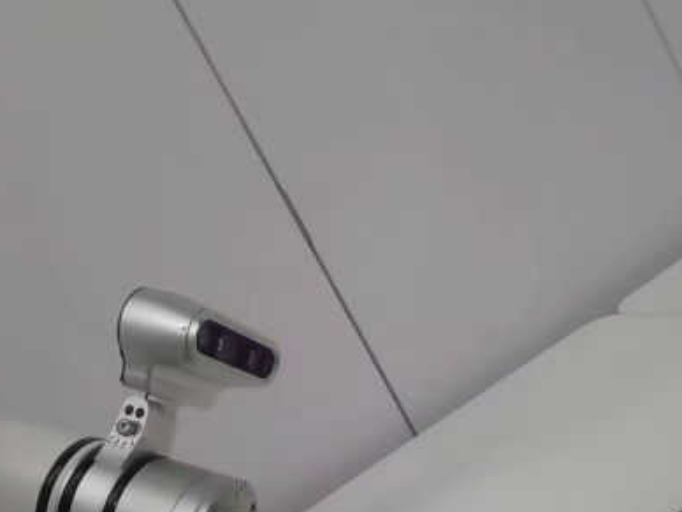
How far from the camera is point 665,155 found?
978 mm

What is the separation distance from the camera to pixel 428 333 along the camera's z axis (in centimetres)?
92.0

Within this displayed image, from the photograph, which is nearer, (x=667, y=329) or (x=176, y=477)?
(x=176, y=477)

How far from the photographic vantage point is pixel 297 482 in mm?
887

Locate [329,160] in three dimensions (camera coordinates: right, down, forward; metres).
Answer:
(-0.010, -0.080, 0.894)

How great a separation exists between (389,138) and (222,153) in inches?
5.68

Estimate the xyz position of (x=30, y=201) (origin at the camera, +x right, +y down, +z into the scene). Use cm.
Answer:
(-23.5, -4.2, 82.6)

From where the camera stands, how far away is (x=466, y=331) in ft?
3.05

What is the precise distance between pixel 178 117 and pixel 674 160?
458mm

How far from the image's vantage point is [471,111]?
0.93 meters

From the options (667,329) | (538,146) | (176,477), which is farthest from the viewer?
(538,146)

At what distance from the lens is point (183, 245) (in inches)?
33.84

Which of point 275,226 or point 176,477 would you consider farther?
point 275,226

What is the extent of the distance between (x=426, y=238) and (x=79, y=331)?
295 mm

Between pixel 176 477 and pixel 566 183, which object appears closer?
pixel 176 477

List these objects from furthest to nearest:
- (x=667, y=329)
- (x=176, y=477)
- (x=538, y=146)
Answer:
1. (x=538, y=146)
2. (x=667, y=329)
3. (x=176, y=477)

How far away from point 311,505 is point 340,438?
58 mm

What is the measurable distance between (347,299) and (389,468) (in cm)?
14.5

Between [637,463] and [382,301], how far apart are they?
0.33 m

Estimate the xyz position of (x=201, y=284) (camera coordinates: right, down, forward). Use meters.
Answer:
(-0.112, 0.023, 0.864)

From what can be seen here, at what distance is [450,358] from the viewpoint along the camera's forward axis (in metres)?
0.93

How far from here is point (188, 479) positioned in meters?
0.49

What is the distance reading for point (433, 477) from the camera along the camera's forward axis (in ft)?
2.56
